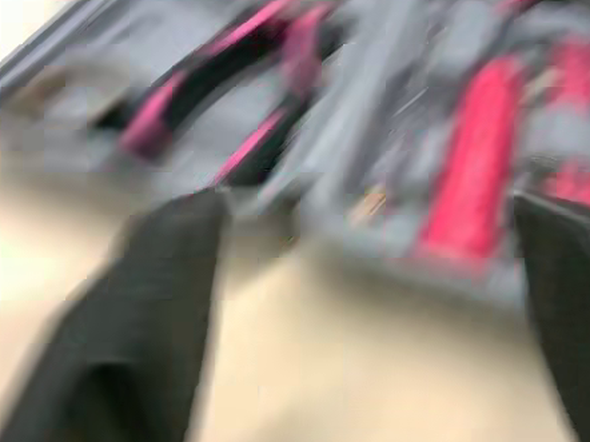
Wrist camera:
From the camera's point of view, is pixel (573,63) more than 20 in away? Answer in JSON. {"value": false}
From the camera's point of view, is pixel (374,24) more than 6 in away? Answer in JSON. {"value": true}
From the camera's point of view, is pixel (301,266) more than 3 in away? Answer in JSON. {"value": true}
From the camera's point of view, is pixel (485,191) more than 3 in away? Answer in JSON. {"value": true}
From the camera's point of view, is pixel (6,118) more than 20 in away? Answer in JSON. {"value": false}
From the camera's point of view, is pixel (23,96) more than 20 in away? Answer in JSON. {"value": false}
